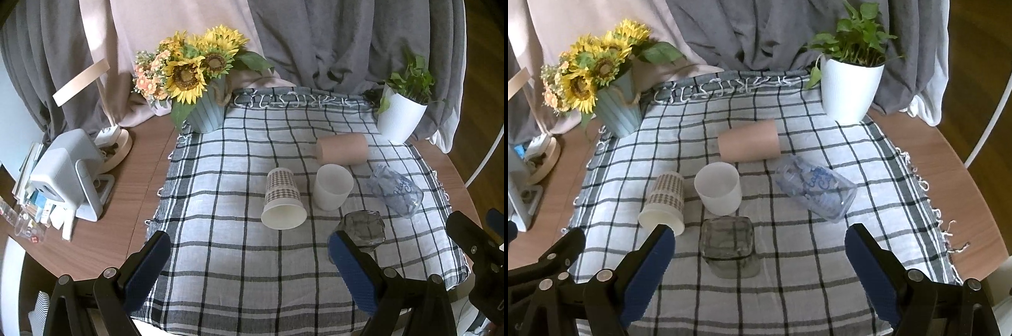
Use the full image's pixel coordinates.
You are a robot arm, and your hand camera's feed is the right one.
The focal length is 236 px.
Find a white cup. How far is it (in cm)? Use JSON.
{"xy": [718, 188], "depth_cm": 33.3}
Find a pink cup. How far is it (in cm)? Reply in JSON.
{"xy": [749, 141], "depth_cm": 40.8}
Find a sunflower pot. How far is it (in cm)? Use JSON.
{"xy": [618, 110], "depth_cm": 46.6}
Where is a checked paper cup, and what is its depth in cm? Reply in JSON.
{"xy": [664, 201], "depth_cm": 32.1}
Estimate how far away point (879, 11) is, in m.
0.396
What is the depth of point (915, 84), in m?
0.459
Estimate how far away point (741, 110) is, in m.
0.561
